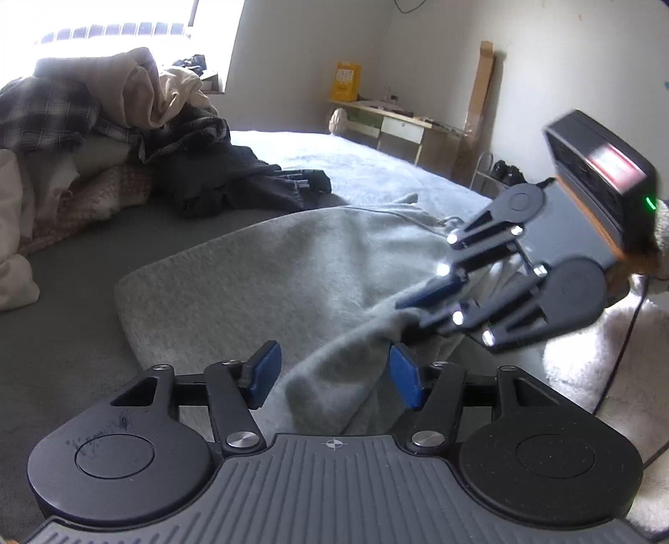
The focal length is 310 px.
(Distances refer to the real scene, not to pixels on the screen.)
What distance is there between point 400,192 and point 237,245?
0.48 meters

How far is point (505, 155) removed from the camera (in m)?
1.58

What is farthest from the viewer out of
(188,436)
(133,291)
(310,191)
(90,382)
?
(310,191)

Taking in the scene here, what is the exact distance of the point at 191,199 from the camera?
1.120 feet

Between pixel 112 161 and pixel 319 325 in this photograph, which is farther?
pixel 112 161

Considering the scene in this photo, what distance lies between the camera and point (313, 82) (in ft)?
5.68

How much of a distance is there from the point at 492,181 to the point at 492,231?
167.4 centimetres

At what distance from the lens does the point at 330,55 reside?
169.1 cm

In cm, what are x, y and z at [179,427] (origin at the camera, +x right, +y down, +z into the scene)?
(-3.7, 3.6, 6.1)

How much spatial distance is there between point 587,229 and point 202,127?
455 millimetres

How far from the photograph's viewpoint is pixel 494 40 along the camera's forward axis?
1.37m

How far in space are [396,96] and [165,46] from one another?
173.1cm

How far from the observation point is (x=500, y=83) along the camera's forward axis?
1459mm

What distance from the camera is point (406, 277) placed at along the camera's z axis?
12.61 inches

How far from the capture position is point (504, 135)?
5.091 feet

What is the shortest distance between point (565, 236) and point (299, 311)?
20.7 centimetres

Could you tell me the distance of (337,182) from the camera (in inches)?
24.43

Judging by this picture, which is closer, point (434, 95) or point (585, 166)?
point (585, 166)

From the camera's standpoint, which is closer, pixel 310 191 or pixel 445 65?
pixel 310 191

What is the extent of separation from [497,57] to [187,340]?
85.19 inches

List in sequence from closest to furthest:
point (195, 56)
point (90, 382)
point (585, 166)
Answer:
point (585, 166) → point (90, 382) → point (195, 56)

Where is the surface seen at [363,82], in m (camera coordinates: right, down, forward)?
(0.200, -1.388, 1.940)

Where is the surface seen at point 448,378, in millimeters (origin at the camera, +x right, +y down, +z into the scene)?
(35, 32, 90)
